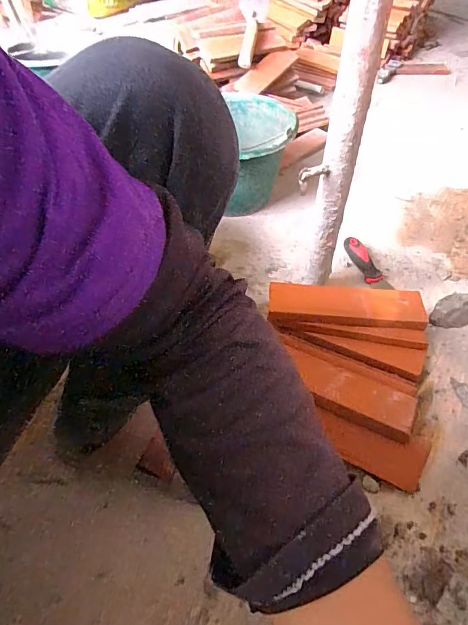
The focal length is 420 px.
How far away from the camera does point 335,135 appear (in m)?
0.475

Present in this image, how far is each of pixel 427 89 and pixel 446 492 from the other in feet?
4.065

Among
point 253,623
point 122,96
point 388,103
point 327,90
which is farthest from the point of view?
point 327,90

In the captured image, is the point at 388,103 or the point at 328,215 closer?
the point at 328,215

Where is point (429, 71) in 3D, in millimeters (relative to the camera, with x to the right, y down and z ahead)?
(677, -838, 1315)

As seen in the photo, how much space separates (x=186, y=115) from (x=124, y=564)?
0.456 metres

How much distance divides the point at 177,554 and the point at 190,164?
1.377 feet

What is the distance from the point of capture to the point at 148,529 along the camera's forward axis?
50.4cm

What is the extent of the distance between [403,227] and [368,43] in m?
0.474

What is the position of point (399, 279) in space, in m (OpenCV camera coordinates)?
(0.302, -0.066, 0.725)

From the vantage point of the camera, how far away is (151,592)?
1.541 feet

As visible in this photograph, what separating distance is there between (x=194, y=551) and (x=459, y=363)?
0.434 m

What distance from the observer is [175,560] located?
19.19 inches

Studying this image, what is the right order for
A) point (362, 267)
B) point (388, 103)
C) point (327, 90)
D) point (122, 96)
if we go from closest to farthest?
point (122, 96), point (362, 267), point (388, 103), point (327, 90)

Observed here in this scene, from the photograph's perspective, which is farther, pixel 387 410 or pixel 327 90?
pixel 327 90

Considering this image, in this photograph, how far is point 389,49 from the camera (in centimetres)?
134.0

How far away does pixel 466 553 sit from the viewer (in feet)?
1.499

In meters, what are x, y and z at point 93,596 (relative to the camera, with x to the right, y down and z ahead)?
(-0.135, 0.278, 0.467)

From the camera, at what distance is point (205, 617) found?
1.482 ft

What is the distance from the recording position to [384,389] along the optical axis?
1.736 ft

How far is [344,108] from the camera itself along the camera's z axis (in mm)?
450

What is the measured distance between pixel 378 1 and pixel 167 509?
0.576 meters

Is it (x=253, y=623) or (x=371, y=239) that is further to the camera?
(x=371, y=239)
